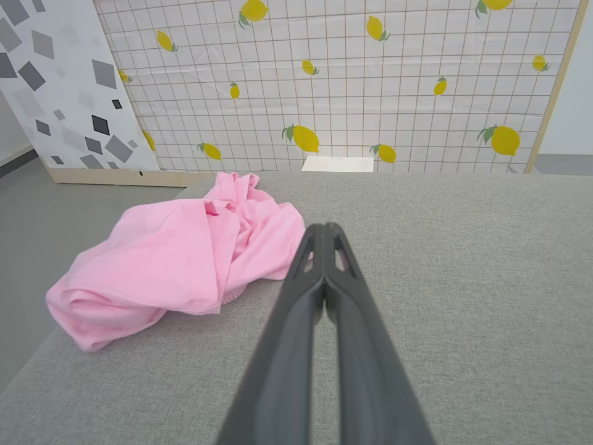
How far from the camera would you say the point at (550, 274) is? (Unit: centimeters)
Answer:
About 25.2cm.
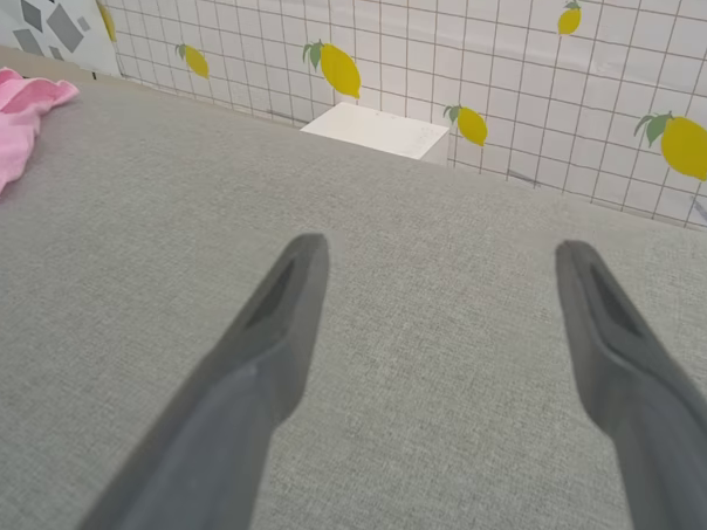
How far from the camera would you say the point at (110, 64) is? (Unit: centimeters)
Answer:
About 128.8cm.
